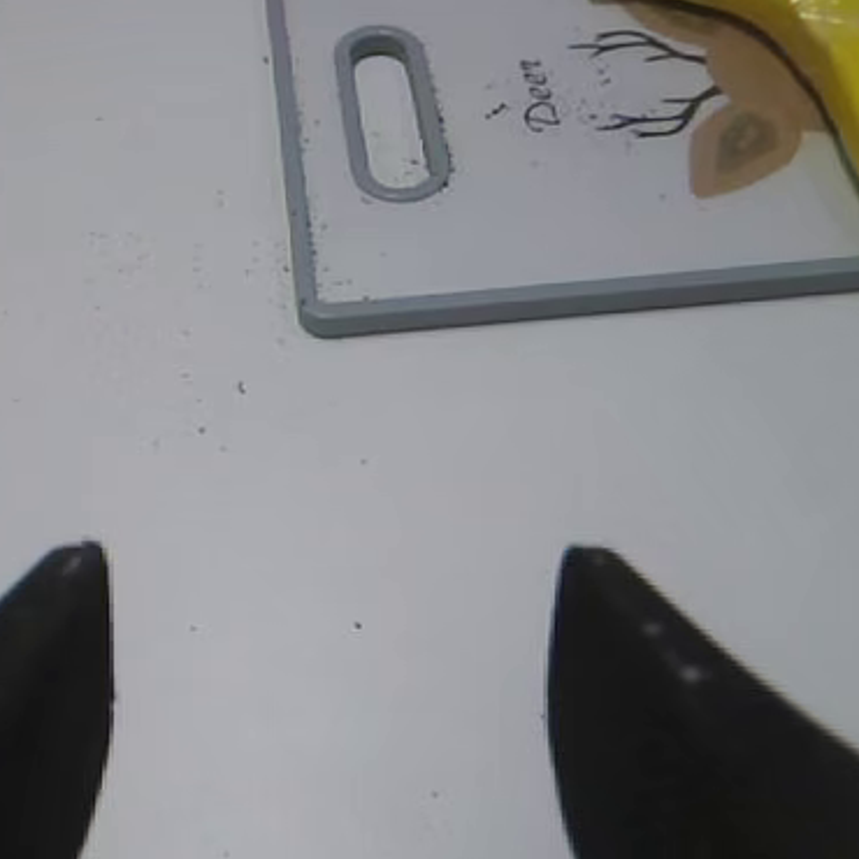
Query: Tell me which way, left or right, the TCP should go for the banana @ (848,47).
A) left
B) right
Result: B
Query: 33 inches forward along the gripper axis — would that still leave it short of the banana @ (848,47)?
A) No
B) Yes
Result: A
